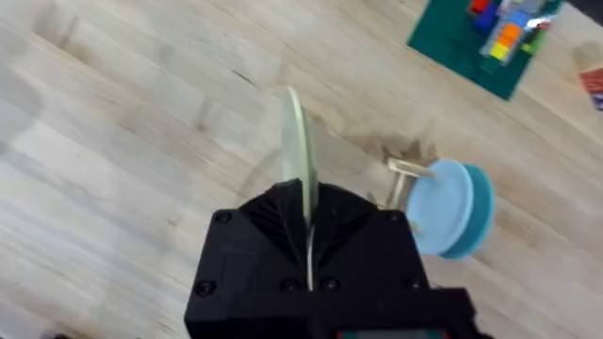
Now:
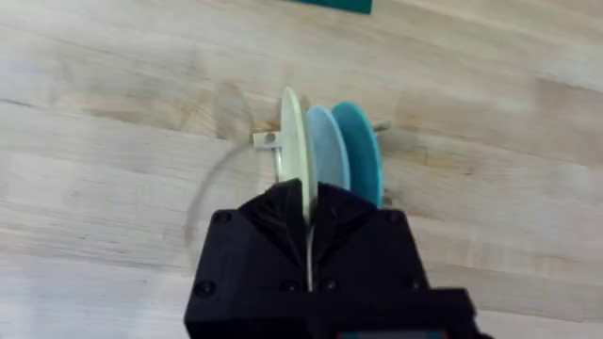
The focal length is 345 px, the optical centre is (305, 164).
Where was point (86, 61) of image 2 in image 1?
[298, 65]
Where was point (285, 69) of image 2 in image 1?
[429, 119]
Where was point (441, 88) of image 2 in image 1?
[537, 174]
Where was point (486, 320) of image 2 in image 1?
out of view
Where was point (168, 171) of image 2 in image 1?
[321, 160]
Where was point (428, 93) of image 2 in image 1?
[525, 175]
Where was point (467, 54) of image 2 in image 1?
[568, 156]
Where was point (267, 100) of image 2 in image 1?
[407, 136]
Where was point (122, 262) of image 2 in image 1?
hidden
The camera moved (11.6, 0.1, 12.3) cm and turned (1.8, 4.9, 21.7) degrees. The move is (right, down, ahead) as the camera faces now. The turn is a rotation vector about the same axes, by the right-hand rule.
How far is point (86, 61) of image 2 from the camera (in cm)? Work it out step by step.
Match in image 1: (298, 65)
Lens distortion: small
Without the rotation = (298, 65) rotated by (-1.8, -4.9, -21.7) degrees = (235, 91)
Shift in x = 235 - 86 = 149 px
Pixels from centre = 235 - 305 = -70 px
Depth = (focal length · move right - pixels from centre · move ahead) / shift = (345 · 11.6 - (-70) · 12.3) / 149 = (4002 - (-861)) / 149 = 4863 / 149 = 32.6 cm
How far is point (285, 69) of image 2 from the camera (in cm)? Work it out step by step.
Match in image 1: (429, 119)
Lens distortion: small
Without the rotation = (429, 119) rotated by (-1.8, -4.9, -21.7) degrees = (374, 95)
Shift in x = 374 - 285 = 89 px
Pixels from centre = 374 - 305 = 69 px
Depth = (focal length · move right - pixels from centre · move ahead) / shift = (345 · 11.6 - 69 · 12.3) / 89 = (4002 - 848.7) / 89 = 3153.3 / 89 = 35.4 cm
